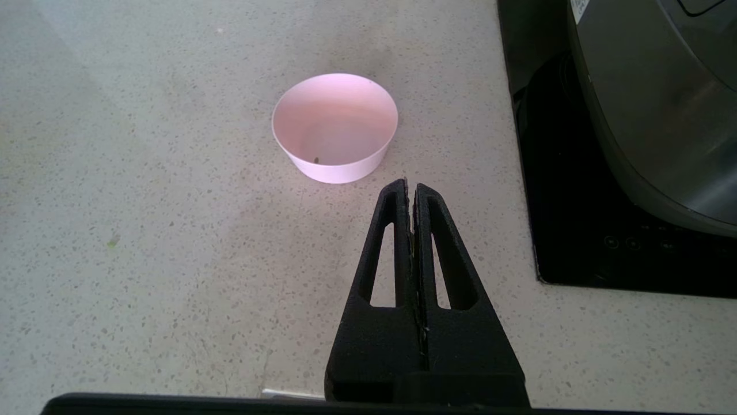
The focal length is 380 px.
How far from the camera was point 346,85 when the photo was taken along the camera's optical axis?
1.220ft

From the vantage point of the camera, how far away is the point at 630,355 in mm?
273

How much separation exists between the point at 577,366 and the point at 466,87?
30.1cm

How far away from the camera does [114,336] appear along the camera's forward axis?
0.908ft

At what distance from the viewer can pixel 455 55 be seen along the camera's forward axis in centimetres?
45.4

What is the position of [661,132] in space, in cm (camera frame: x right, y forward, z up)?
(19.8, 25.0, 5.4)

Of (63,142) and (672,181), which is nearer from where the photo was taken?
(672,181)

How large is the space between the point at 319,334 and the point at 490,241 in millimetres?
162

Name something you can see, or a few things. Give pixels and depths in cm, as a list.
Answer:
- bowl [335,124]: 38.4 cm
- black induction hob [576,190]: 34.2 cm

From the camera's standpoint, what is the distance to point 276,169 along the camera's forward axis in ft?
1.177

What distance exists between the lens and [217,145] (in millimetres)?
375

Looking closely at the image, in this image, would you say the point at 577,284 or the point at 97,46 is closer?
the point at 577,284

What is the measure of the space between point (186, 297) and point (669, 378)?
1.198 feet

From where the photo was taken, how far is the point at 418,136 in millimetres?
384

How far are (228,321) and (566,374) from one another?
0.824 ft

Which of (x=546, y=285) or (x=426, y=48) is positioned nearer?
(x=546, y=285)

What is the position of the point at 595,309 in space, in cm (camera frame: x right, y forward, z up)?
(17.8, 29.2, -7.7)

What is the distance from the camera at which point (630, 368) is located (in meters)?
0.268
